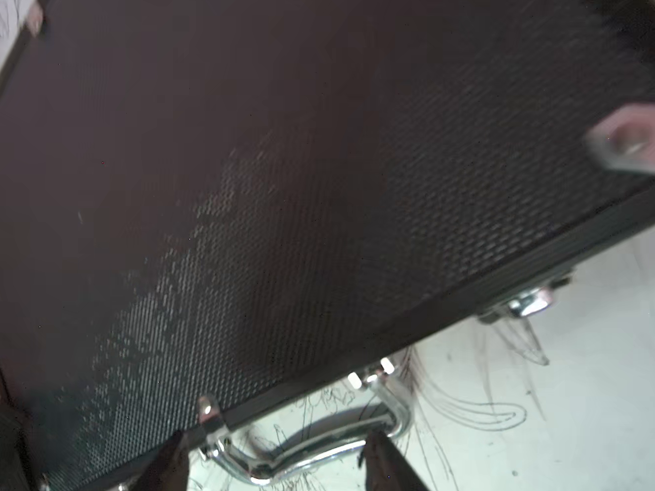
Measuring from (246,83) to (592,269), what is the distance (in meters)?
0.13

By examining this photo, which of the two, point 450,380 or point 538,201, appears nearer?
point 538,201

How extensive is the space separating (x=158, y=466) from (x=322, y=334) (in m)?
0.05

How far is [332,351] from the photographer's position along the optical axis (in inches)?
3.94

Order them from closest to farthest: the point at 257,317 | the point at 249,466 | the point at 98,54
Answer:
1. the point at 257,317
2. the point at 98,54
3. the point at 249,466

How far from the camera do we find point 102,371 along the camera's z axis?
13.5 cm

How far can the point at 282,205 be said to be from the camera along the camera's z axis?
107mm

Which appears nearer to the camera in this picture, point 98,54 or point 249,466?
point 98,54

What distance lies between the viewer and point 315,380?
0.10 m

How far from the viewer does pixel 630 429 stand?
13.0 centimetres

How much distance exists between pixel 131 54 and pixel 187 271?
3.39 inches

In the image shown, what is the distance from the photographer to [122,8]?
129 millimetres

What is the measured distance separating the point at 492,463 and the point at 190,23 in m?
0.20

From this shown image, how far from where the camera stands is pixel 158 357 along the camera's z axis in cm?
12.3

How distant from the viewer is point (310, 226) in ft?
0.34

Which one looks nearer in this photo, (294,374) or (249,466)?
(294,374)

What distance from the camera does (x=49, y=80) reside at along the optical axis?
0.14 m

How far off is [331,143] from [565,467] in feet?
0.46

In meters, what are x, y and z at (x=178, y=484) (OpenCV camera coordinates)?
(-0.038, 0.057, 0.078)

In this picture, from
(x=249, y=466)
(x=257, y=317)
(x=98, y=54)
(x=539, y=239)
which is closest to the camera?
(x=539, y=239)

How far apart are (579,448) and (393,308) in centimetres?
9.8

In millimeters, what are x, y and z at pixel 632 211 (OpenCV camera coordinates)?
(62, -6, 80)

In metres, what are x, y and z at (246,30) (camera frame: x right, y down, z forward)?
(-0.028, -0.067, 0.112)
